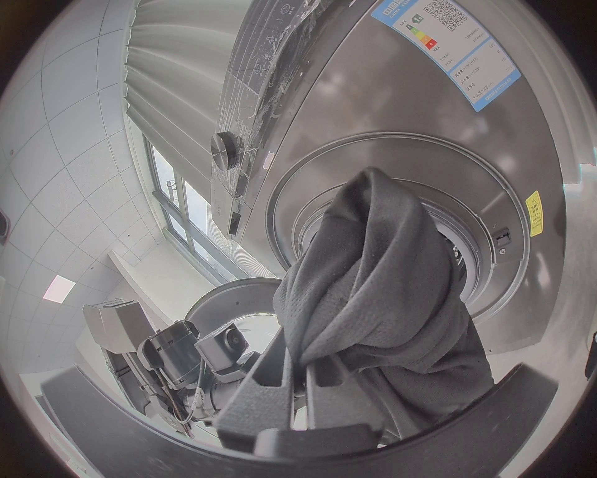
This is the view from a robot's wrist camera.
Pixel (210, 237) is at a depth of 239.4cm.
From where the picture was taken, pixel (208, 122) is about 66.0cm away.
From the viewpoint of this photo, pixel (155, 270) is 270.5cm away.
Between pixel (245, 261) and pixel (223, 348), the nearer to the camera turns out to be pixel (223, 348).
As far as I can tell, pixel (293, 223) is 27.9cm from the camera.
The distance from the camera to pixel (266, 219) is 29.2cm.
